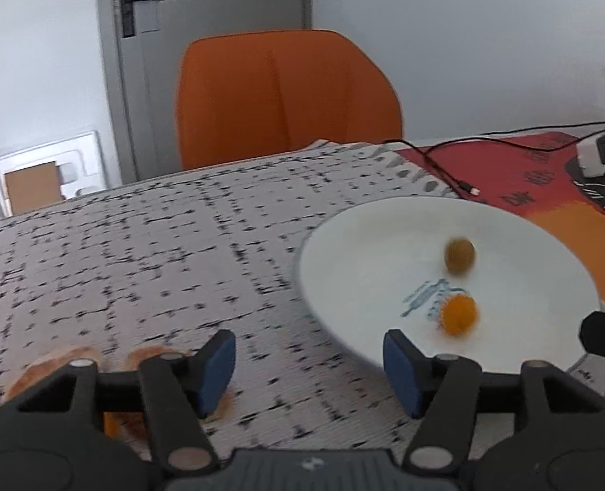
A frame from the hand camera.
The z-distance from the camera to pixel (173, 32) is 1403 mm.
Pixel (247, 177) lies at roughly 471 mm from the camera.
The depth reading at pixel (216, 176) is 481 mm.
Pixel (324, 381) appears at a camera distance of 226 mm.
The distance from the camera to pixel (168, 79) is 1488 mm.
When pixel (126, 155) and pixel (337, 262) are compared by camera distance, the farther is pixel (126, 155).
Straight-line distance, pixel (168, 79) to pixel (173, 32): 196 mm.
